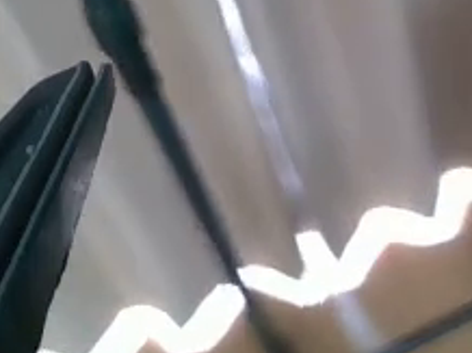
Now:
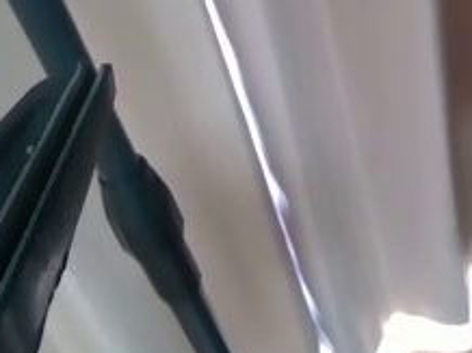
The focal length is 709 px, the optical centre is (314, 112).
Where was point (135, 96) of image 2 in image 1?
out of view
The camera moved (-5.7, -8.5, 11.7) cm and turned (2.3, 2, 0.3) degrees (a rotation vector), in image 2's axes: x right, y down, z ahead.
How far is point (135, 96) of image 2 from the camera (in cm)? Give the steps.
Match in image 1: out of view, so can't triangulate
Depth by eye ≈ 48.2 cm
